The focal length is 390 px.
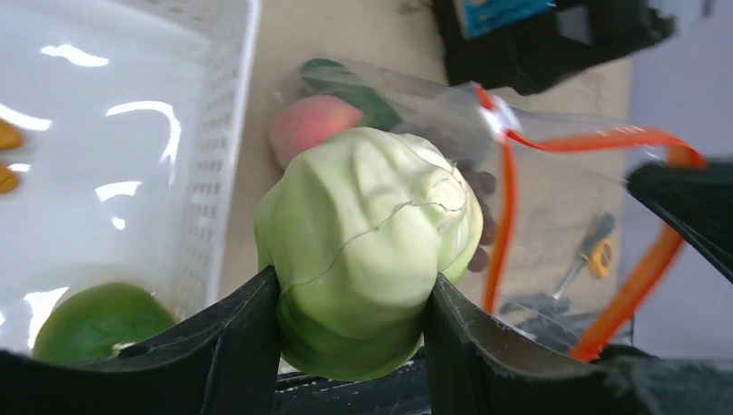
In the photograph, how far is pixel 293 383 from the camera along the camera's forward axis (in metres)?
0.361

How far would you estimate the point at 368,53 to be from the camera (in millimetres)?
398

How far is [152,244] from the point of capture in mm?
292

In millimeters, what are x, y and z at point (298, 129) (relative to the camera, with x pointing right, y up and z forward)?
(-49, 57, 287)

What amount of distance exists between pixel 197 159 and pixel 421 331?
23.7 centimetres

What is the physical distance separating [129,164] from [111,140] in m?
0.019

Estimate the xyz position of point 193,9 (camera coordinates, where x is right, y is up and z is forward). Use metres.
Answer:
(-0.119, 0.136, 0.270)

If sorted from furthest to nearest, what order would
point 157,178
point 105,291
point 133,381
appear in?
point 157,178
point 105,291
point 133,381

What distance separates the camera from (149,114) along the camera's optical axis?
28.7 cm

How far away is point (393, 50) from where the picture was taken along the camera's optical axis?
41.5 centimetres

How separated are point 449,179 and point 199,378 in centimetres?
9.4

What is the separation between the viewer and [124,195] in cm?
28.0

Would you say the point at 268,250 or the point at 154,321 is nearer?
the point at 268,250

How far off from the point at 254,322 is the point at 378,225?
43 mm

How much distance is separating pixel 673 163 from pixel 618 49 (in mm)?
200

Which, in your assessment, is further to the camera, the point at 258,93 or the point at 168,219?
the point at 258,93

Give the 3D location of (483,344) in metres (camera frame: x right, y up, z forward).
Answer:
(0.023, -0.026, 0.075)

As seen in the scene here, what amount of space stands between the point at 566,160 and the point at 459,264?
574 mm

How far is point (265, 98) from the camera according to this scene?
0.339 m

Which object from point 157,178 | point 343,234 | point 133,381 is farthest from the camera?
point 157,178

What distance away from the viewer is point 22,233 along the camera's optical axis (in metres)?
0.250

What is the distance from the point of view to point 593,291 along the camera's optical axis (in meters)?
0.689

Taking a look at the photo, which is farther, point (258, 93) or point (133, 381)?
point (258, 93)
